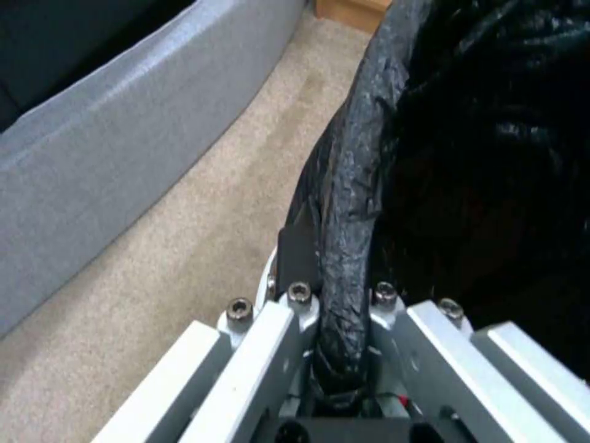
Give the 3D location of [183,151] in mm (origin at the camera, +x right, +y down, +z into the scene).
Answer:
(-200, -94, 532)

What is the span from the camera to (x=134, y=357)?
0.409 meters

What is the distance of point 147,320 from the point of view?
432 millimetres

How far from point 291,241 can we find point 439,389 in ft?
0.194

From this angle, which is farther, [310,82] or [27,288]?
[310,82]

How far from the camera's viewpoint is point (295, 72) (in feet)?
2.341

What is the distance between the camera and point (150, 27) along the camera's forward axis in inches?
17.57

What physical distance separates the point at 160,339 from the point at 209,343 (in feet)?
1.288

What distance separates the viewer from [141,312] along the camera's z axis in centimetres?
43.8

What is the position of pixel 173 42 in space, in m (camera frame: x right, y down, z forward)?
(-0.186, -0.204, 0.451)

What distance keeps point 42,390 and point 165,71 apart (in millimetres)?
366

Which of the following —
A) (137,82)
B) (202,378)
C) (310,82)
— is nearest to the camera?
(202,378)

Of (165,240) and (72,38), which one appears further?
(165,240)

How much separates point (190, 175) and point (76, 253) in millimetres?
203

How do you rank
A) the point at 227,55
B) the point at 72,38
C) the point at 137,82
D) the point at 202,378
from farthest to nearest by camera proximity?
the point at 227,55
the point at 137,82
the point at 72,38
the point at 202,378

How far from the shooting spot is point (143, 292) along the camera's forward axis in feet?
1.484

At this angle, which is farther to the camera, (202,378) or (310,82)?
(310,82)

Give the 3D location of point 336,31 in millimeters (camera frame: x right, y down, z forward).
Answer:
(110, -385, 803)

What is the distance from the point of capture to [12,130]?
34.8 cm

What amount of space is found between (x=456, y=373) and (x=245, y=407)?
0.159 feet

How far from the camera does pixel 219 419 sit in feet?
0.204

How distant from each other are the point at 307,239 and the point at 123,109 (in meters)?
0.410

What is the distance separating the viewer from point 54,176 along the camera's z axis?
0.378m
